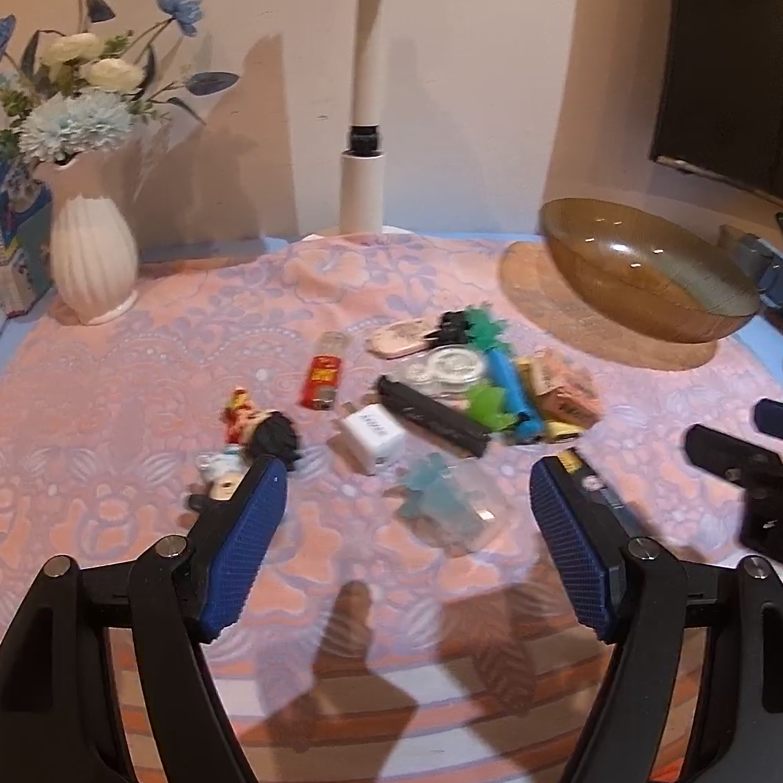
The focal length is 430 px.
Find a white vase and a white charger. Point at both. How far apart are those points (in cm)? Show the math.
White vase: at (92, 250), depth ≈ 29.2 cm
White charger: at (372, 433), depth ≈ 23.3 cm
Gap in the image plane ≈ 28.9 cm
Depth gap = 29.2 − 23.3 = 5.9 cm
Total distance = √(gap in the image plane² + depth gap²) = √(28.9² + 5.9²) = 29.5 cm
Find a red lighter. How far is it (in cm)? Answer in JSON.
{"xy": [326, 365], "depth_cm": 30.0}
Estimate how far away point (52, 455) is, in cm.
21.1
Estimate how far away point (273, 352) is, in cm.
32.1
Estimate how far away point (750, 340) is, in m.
0.401
